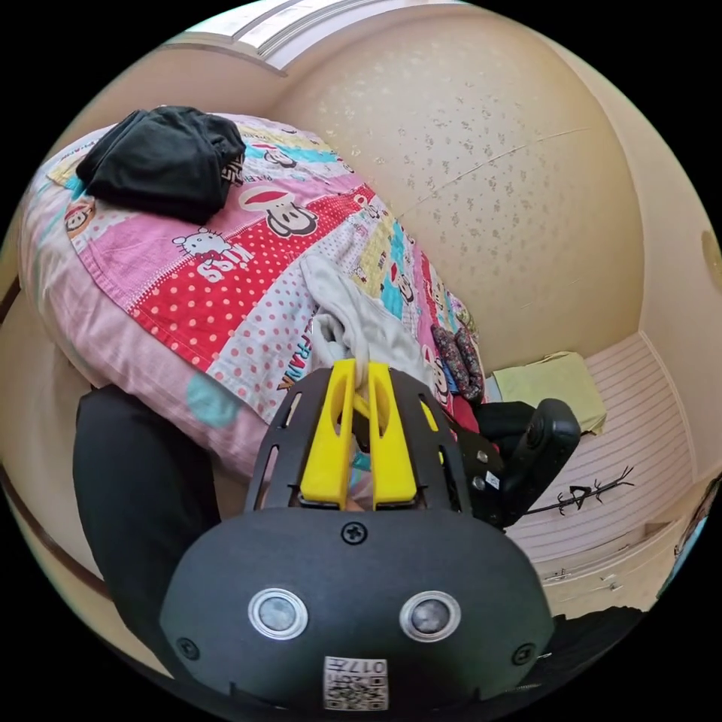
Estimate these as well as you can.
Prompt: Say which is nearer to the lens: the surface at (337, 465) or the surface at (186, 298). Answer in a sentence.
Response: The surface at (337, 465) is nearer the lens.

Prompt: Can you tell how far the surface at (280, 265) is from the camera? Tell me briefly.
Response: 0.295 m, roughly.

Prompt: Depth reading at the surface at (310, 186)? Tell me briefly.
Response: Maybe 0.496 m.

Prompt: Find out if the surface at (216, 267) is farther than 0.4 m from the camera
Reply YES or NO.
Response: NO.

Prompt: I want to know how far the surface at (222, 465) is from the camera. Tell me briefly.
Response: About 0.216 m.

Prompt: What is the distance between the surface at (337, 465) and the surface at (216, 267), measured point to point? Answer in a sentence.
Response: I'd say 0.276 m.

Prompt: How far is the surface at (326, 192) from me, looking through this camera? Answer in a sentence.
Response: Its depth is about 0.558 m.

